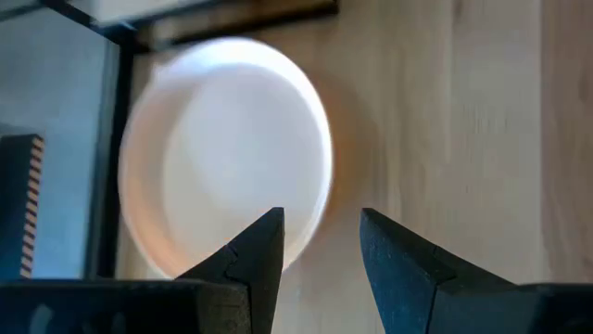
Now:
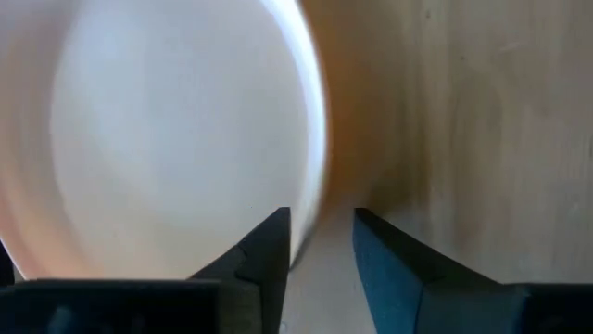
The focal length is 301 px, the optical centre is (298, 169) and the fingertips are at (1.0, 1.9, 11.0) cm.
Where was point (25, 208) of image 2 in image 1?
[144, 209]
